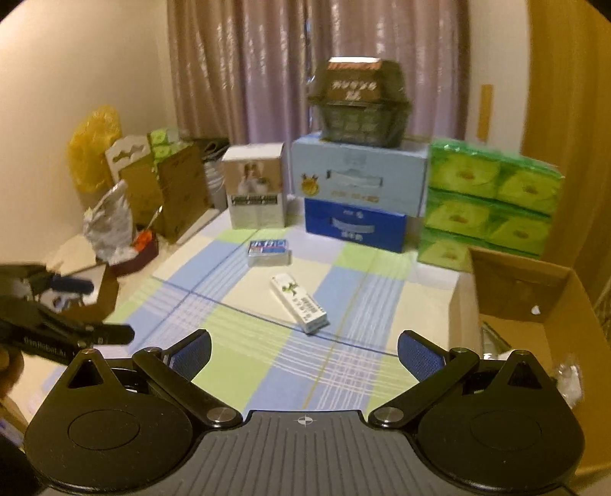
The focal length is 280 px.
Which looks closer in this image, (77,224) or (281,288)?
(281,288)

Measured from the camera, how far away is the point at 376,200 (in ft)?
1.834

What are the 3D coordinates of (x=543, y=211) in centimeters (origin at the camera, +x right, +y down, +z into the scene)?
(44.1, -9.6, 38.3)

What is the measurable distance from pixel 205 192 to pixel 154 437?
1.660 metres

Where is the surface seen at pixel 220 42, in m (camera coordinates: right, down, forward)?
(-0.510, -1.346, 1.303)

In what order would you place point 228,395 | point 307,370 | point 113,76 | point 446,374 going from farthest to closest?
point 113,76 > point 307,370 > point 228,395 > point 446,374

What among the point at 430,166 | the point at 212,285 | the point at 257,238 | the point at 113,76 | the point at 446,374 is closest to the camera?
the point at 446,374

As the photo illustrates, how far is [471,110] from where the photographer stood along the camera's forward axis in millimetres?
1014

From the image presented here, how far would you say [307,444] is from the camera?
0.160 ft

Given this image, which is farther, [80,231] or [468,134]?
[80,231]

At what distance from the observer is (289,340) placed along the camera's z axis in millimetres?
432

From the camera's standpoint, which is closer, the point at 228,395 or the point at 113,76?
the point at 228,395

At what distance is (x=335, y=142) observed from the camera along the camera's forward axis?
0.542 m

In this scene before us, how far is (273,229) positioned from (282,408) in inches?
17.94

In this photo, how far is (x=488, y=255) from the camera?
37.5 cm

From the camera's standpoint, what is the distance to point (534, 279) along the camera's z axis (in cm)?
35.8

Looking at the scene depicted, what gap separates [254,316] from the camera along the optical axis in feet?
1.554

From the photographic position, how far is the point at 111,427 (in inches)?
1.71

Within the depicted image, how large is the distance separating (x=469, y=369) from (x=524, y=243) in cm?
52.2

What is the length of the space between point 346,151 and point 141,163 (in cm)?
113.6

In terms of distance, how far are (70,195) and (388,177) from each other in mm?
1697

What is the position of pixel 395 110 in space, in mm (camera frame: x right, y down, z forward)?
(167, -280, 451)

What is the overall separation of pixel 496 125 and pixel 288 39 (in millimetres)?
1157
